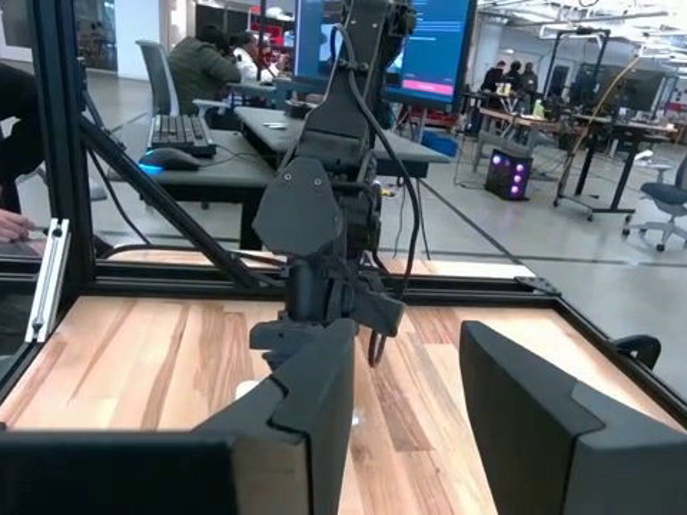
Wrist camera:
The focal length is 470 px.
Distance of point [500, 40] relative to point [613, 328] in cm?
383.0
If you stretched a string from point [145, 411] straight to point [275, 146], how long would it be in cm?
70.5
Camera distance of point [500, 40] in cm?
515.4
